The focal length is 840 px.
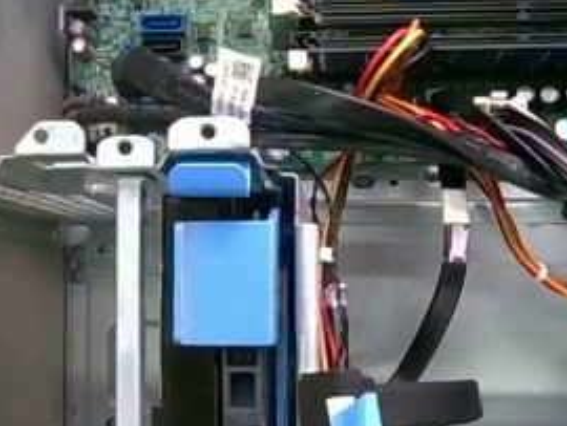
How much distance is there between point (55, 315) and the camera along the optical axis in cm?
31.6

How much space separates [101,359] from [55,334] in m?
0.02

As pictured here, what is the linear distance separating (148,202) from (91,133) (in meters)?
0.14

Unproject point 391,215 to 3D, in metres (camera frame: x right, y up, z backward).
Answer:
(0.042, -0.001, -0.327)

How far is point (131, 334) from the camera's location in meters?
0.18

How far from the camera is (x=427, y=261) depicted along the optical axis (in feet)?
1.07

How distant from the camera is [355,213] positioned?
1.075 ft

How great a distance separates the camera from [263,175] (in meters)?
0.19

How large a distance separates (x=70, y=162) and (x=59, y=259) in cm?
14.9

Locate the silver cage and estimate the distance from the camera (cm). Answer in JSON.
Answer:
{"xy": [127, 389], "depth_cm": 17.6}

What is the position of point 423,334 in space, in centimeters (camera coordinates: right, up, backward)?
(4.5, -4.0, -26.9)

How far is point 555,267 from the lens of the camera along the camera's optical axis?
321 mm

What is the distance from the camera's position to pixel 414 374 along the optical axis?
0.898 feet

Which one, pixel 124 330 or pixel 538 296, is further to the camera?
pixel 538 296

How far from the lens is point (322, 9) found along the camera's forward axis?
1.022ft

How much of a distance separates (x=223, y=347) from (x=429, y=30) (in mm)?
180

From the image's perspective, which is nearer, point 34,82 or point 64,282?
point 34,82

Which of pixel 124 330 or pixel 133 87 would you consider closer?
pixel 124 330
